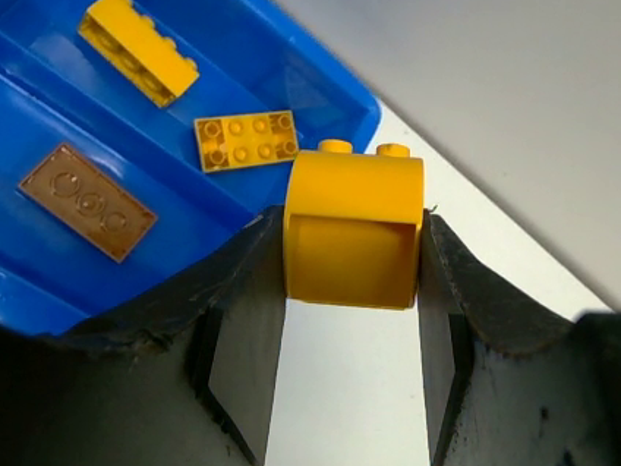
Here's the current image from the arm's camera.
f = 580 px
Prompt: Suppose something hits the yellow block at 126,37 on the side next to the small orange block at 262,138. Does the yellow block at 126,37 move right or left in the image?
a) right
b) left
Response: b

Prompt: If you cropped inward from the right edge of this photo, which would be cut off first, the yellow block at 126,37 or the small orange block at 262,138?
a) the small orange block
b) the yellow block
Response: a

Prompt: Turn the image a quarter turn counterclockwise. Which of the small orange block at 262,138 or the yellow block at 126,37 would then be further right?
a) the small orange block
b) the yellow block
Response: a

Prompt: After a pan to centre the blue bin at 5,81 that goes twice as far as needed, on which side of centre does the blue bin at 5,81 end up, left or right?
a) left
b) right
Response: b

